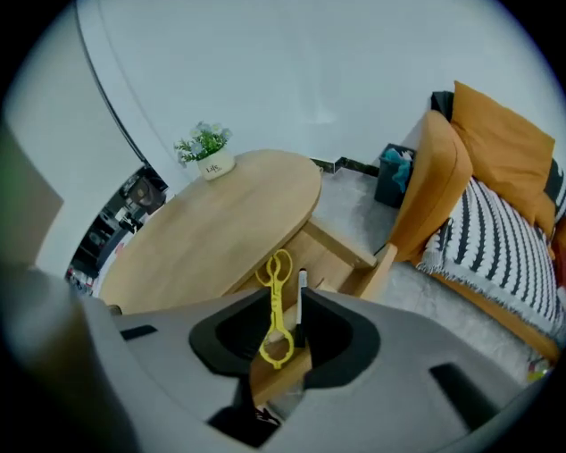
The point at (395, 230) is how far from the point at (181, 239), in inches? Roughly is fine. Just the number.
23
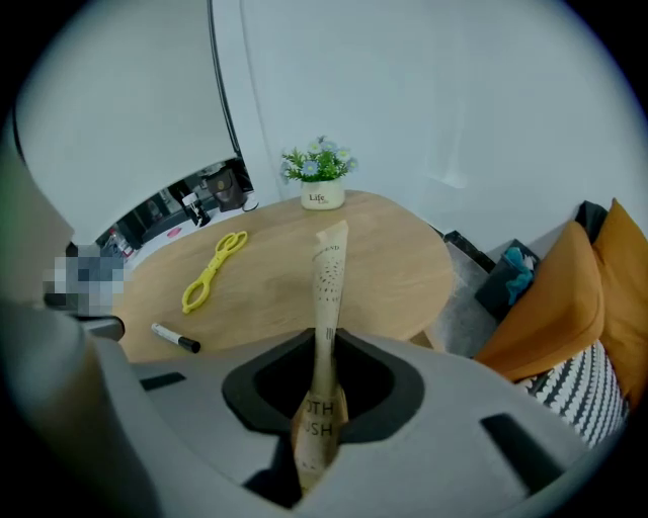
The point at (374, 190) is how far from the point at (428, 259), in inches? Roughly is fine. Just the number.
25
